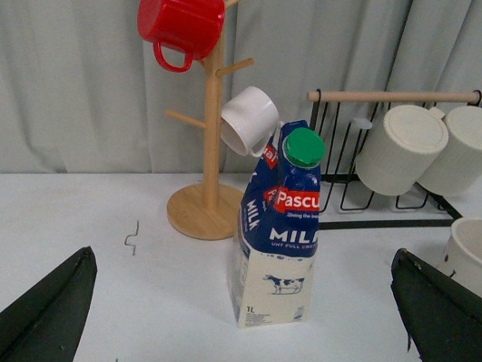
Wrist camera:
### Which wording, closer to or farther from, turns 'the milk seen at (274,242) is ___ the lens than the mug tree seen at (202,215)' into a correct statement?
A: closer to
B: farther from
A

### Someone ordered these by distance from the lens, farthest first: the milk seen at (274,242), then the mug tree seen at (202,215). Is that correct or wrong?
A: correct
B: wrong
B

